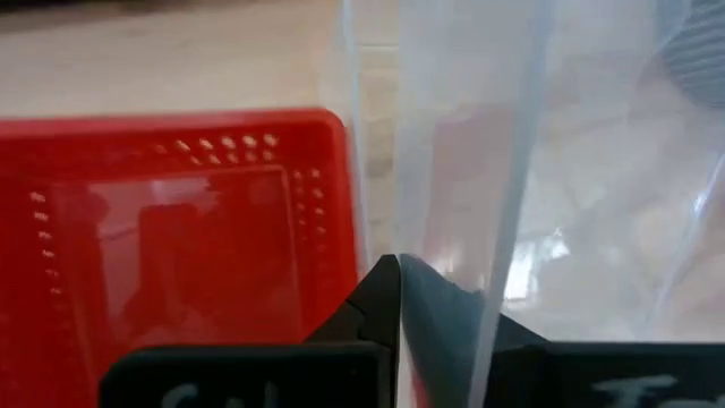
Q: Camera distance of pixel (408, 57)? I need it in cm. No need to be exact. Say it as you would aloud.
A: nineteen centimetres
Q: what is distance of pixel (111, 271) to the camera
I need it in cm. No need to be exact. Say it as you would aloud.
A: fifteen centimetres
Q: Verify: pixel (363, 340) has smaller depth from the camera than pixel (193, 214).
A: yes
